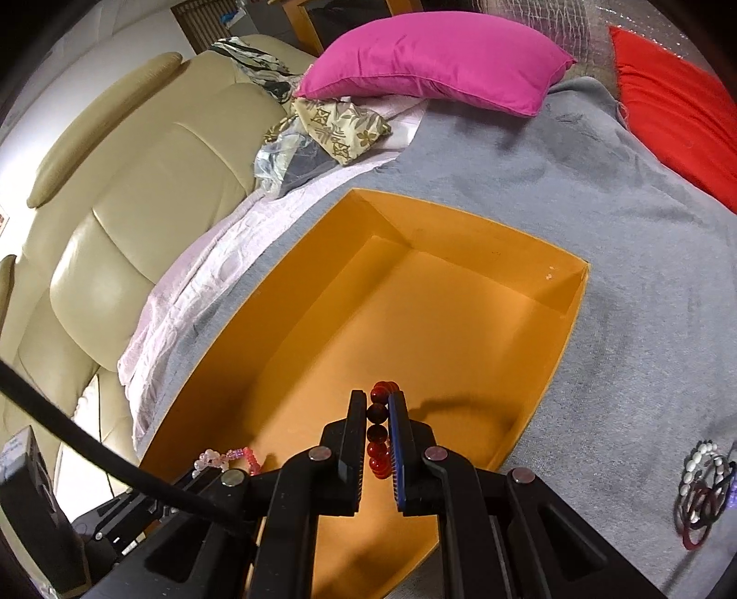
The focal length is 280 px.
1. How far are the open orange box at (x=460, y=286) and point (x=538, y=253) from each other (cm)? Spell it out.
Seven centimetres.
2. distance camera point (x=363, y=548)
I need it in cm. Spell it out.
Fourteen centimetres.
3. Q: distance between point (x=536, y=196) and point (x=405, y=292) (cm)? Spell it out.
Nineteen centimetres.
4. How far is it from point (x=363, y=548) over to point (x=328, y=361) (cm)? Spell it out.
Fourteen centimetres.
5. From the camera, how far is the open orange box at (x=460, y=286) (cm)? Spell it out.
Twenty-two centimetres.
